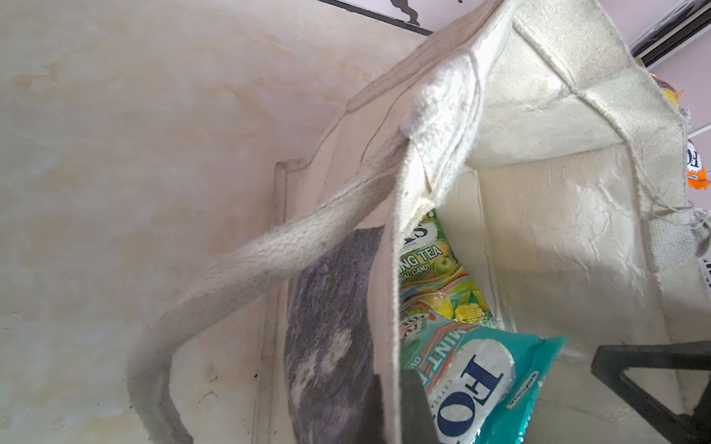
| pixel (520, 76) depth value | 174 mm |
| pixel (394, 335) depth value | 75 mm |
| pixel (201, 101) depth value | 381 mm |
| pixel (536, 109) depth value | 198 mm |
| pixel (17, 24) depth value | 340 mm |
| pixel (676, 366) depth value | 168 mm |
